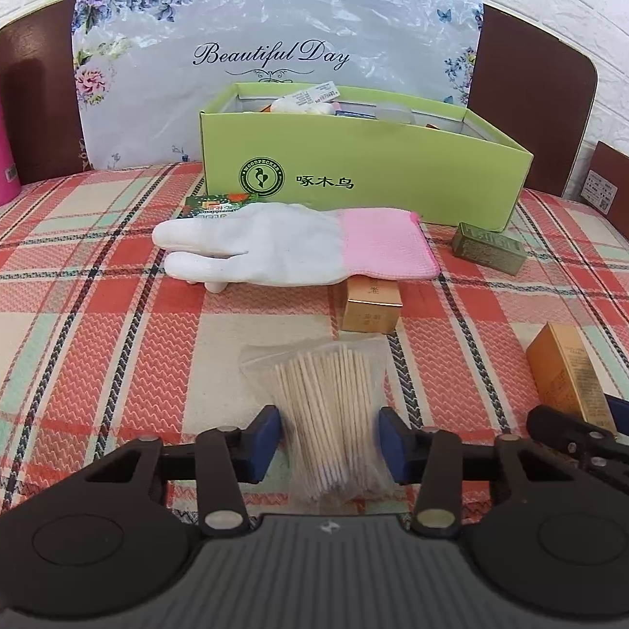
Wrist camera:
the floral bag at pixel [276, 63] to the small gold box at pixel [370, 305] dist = 0.318 m
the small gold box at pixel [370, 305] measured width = 0.033 m
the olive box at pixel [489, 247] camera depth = 0.265 m
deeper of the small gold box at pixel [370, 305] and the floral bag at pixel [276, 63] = the floral bag
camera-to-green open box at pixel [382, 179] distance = 0.274 m
